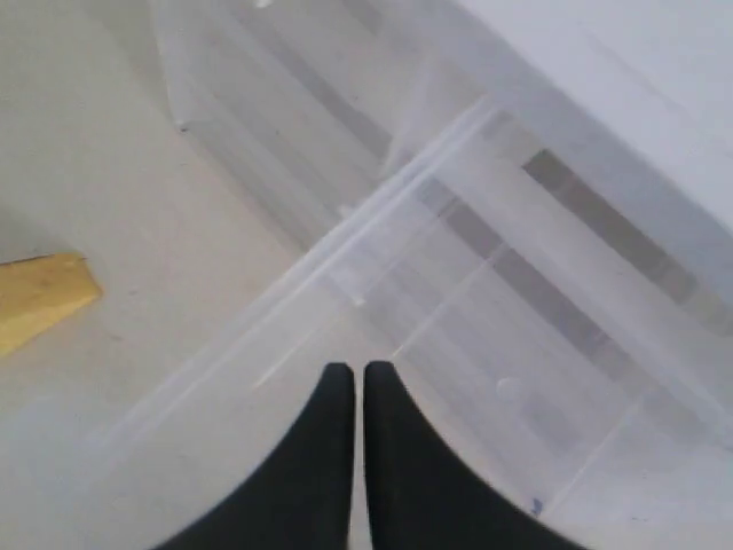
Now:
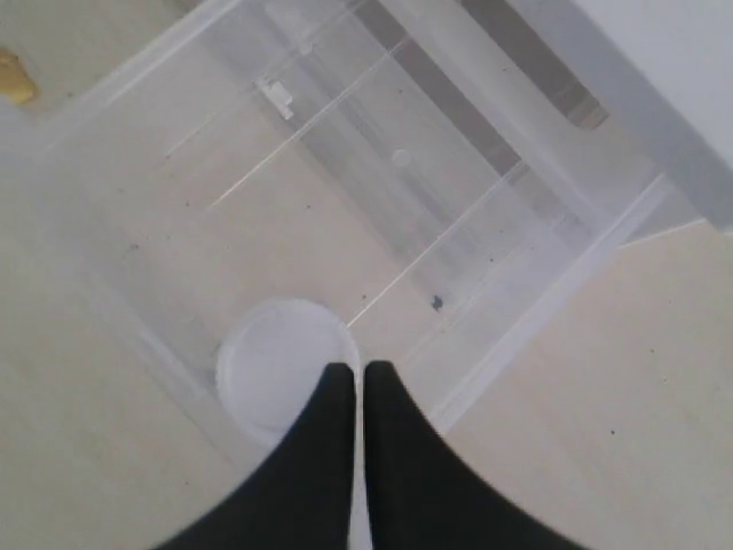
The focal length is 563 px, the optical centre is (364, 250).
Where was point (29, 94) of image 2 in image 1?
[93, 296]
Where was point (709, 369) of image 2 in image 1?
out of view
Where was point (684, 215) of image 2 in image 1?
out of view
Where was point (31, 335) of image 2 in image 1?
out of view
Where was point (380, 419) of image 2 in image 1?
on the gripper
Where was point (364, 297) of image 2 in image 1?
hidden
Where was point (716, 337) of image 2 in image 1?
out of view
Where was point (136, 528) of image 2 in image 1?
out of view
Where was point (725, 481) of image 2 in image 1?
out of view
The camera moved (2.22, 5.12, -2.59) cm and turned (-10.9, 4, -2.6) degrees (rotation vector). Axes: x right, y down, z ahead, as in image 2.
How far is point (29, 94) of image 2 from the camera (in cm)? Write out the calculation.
In image 1: (93, 296)
Lens distortion: small
Corrected for the turn = (93, 296) rotated by (10.9, -4, 2.6) degrees = (42, 174)
Parallax in y = 174 − 94 = 80 px
Pixels from centre = 174 − 250 = -76 px
Depth = (focal length × move down − pixels from centre × move ahead) / parallax = (563 × 5.12 − (-76) × (-2.59)) / 80 = (2882.56 − 196.84) / 80 = 2685.72 / 80 = 33.6 cm
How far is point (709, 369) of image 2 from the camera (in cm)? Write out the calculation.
In image 1: out of view, so can't triangulate
Estimated depth ≈ 40.8 cm
